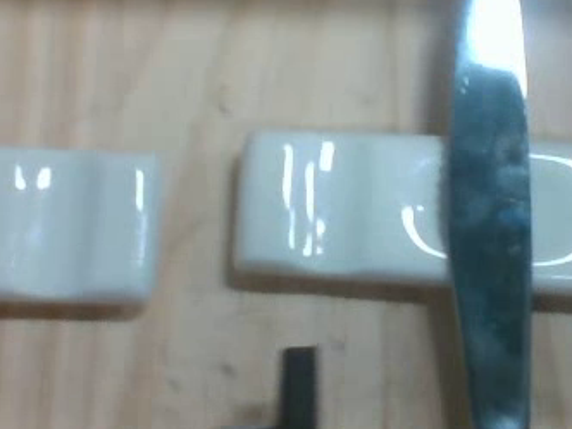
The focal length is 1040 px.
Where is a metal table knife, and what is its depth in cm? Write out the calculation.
Location: (486, 143)
Edges: (449, 233), (529, 231)
Span in the image = √((529 - 449)² + (233 - 231)²) = 80 px
Actual span ≈ 1.7 cm
Depth = focal length · actual span / span in the image = 1040 · 1.7 / 80 = 22.1 cm
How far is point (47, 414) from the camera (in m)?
0.217
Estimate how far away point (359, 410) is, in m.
0.220
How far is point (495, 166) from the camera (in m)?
0.219
